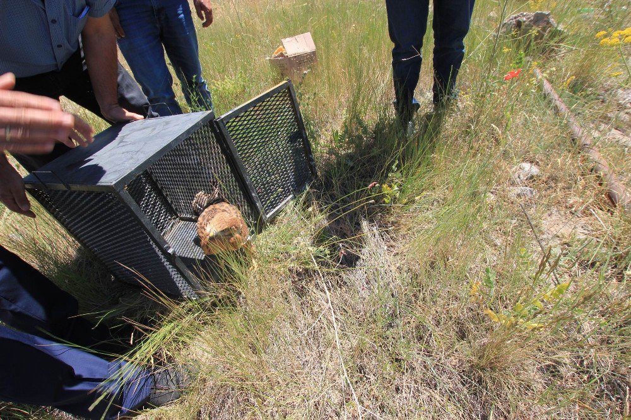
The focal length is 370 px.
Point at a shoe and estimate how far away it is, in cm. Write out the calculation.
Location: (168, 385)
Opposite edges: (148, 405), (184, 369)
Size in pixels = √((184 - 148)² + (405 - 369)²) = 51 px
True size ≈ 13.0 cm
Distance from the camera = focal length · true size / size in pixels = 370 · 13.0 / 51 = 94.3 cm
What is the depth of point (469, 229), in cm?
97.3
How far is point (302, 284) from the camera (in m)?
1.05
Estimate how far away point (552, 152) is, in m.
1.20
